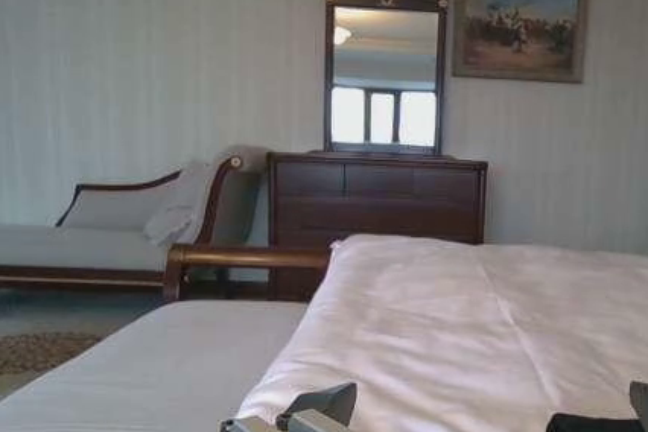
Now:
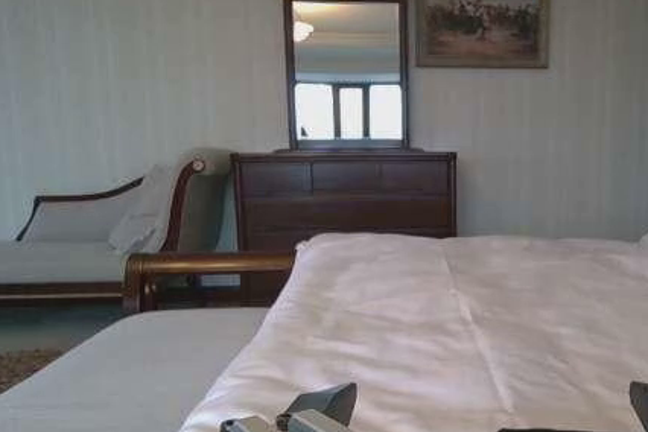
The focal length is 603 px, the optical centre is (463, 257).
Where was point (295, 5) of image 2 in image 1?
[337, 11]
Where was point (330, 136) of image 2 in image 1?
[362, 139]
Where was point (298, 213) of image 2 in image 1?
[330, 213]
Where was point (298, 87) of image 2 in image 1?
[335, 91]
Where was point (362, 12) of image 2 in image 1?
[401, 20]
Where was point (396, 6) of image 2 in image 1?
[435, 16]
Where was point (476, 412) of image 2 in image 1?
[527, 407]
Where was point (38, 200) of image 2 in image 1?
[79, 187]
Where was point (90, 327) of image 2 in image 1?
[129, 313]
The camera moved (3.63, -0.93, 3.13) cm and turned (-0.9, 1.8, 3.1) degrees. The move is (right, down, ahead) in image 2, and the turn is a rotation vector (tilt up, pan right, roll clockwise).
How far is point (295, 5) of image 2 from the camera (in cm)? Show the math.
Same point in image 1: (337, 11)
Lens distortion: small
Corrected for the turn = (337, 11) rotated by (0.9, -1.8, -3.1) degrees = (303, 6)
Disparity in x = 303 − 295 = 8 px, too small to triangulate
Depth by eye ≈ 335.2 cm
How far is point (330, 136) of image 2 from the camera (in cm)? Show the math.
Same point in image 1: (362, 139)
Lens distortion: small
Corrected for the turn = (362, 139) rotated by (0.9, -1.8, -3.1) degrees = (336, 135)
Disparity in x = 336 − 330 = 6 px, too small to triangulate
Depth by eye ≈ 350.5 cm
